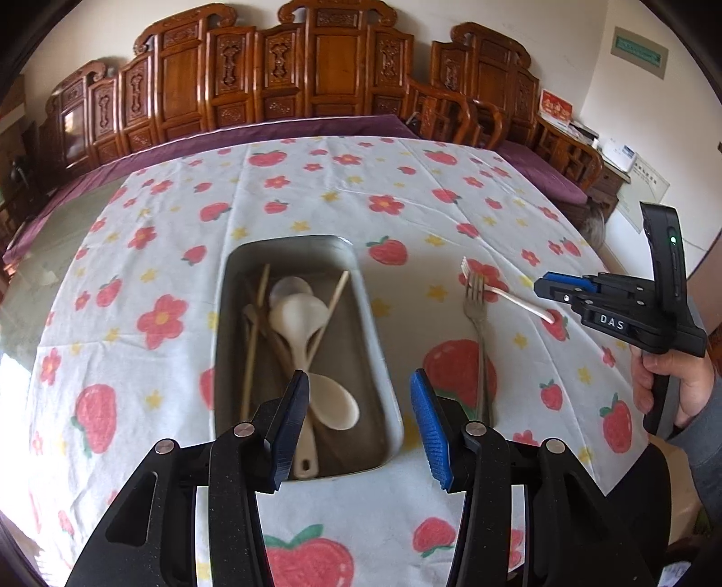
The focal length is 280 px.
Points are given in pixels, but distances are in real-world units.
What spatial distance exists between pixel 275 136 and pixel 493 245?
0.852 meters

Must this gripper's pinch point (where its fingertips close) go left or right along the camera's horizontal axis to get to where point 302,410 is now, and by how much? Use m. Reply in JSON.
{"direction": "left", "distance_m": 0.022}

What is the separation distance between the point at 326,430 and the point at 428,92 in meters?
1.134

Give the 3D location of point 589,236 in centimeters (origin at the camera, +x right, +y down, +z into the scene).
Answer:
(146.6, -45.4, 128.3)

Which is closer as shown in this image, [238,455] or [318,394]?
[238,455]

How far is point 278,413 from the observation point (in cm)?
8.6

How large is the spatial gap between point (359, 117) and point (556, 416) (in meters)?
1.253

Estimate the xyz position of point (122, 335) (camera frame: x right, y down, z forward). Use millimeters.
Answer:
(-271, 32, 229)

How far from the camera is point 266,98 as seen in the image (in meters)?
0.901

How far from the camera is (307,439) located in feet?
0.599

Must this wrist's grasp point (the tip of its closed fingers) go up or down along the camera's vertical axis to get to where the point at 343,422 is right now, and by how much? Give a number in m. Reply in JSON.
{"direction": "down", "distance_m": 0.050}

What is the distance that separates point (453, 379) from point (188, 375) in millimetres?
250

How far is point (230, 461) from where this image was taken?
0.061 meters

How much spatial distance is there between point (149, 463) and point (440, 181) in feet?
1.816

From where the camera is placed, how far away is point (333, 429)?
0.190m

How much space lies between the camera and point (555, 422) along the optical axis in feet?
0.720

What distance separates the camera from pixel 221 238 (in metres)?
0.329

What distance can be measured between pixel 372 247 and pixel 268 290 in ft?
0.460

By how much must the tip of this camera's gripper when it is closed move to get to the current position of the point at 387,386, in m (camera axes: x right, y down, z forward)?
(0.019, 0.020, 0.055)

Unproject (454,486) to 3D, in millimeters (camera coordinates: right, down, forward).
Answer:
(27, 52, 64)

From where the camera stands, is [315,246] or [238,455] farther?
[315,246]

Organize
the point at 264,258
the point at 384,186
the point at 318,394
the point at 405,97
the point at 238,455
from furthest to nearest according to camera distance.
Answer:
the point at 405,97
the point at 384,186
the point at 264,258
the point at 318,394
the point at 238,455

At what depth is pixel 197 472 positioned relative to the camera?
6.1cm

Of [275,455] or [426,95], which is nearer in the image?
[275,455]

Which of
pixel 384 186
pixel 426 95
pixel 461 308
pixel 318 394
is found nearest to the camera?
pixel 318 394

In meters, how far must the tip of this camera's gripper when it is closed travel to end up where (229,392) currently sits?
0.120

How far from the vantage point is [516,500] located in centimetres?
17.4
